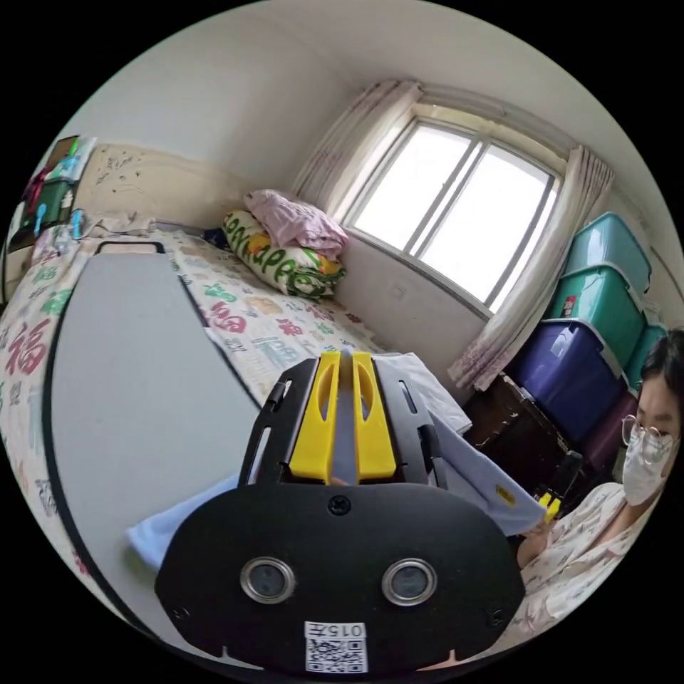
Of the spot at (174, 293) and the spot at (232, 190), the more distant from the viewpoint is the spot at (232, 190).
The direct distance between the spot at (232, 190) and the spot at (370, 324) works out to 2.14 metres.
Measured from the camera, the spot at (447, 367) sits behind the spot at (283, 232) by 0.21 metres.
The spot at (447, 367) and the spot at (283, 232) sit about 1.63 metres from each other.
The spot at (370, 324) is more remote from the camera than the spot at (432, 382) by 0.99 metres.
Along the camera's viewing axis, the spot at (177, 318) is 0.59 metres out.
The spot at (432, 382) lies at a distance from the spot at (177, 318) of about 1.07 metres.
